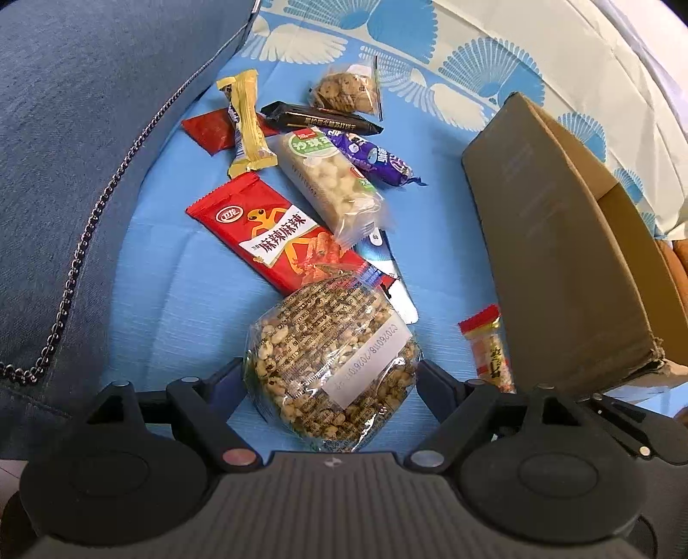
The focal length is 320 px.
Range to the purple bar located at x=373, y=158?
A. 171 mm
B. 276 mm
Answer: B
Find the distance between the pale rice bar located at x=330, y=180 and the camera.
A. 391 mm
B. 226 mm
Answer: B
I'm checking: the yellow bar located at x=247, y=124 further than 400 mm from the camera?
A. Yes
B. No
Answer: B
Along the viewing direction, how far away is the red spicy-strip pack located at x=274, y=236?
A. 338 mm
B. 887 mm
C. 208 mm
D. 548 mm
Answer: C
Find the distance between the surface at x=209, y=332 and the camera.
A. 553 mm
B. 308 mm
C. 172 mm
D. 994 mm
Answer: C
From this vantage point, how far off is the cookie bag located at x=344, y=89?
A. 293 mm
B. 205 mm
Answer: A
